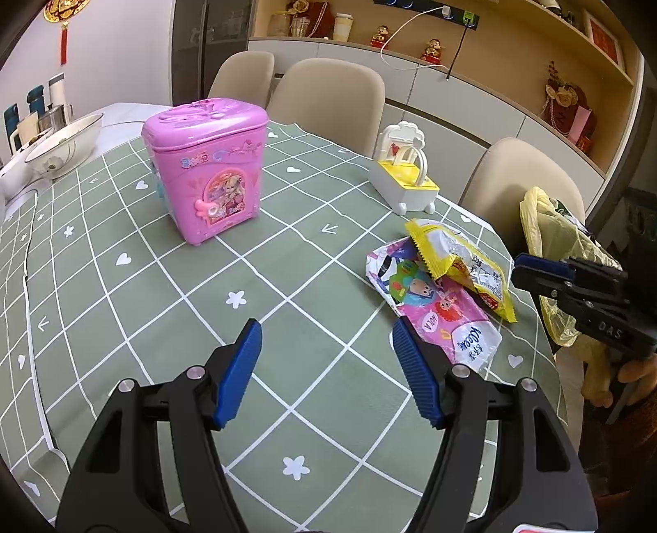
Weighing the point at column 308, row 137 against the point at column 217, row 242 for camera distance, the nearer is the point at column 217, row 242.
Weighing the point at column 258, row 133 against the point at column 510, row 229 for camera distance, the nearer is the point at column 258, row 133.
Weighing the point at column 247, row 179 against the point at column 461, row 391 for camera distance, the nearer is the point at column 461, row 391.
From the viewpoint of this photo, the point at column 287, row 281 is 17 centimeters away.
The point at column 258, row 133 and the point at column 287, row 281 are 10 centimeters apart.
